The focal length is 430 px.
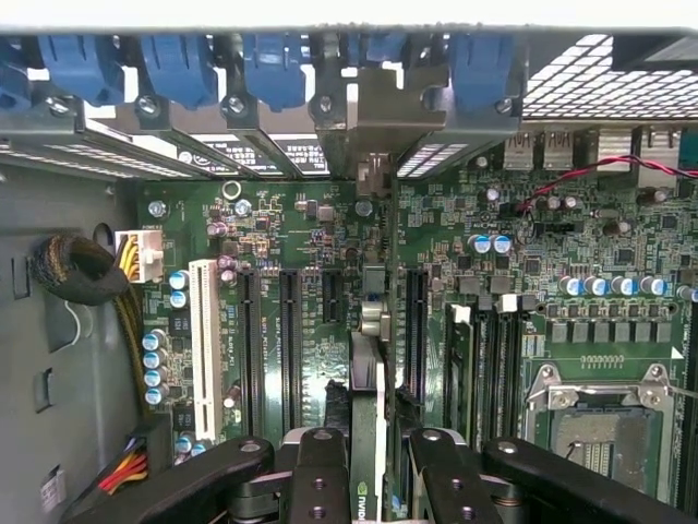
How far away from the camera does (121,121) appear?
0.103m

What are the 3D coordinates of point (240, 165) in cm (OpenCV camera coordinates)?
(-4.3, -4.0, 17.0)

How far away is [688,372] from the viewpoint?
216 mm

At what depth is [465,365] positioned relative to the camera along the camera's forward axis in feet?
0.693

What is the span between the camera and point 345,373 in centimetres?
21.5

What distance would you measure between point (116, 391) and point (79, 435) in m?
0.027

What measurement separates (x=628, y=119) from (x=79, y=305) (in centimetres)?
22.9

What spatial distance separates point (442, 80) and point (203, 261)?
5.61 inches

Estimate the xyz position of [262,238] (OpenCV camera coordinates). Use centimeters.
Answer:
(-4.2, -1.4, 20.9)

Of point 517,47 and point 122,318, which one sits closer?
point 517,47

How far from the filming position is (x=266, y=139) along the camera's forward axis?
113 mm

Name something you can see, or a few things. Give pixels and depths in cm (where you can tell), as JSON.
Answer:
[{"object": "green motherboard", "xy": [305, 273], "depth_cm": 21.1}, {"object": "gpu", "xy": [370, 328]}]

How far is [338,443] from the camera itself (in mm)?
102

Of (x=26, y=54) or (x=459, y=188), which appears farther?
(x=459, y=188)

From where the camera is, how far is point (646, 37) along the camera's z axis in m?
0.072

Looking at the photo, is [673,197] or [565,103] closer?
[565,103]

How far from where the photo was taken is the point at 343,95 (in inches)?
3.86

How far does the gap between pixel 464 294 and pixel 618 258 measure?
7.9 cm
